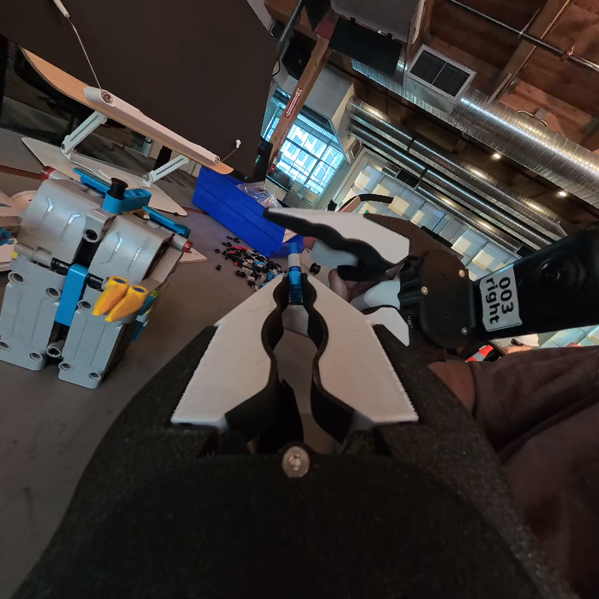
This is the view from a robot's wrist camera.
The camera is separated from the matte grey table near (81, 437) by 14.0 cm.
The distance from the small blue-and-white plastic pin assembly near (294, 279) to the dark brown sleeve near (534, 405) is 36.6 cm.
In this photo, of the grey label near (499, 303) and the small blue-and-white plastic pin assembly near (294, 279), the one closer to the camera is the small blue-and-white plastic pin assembly.
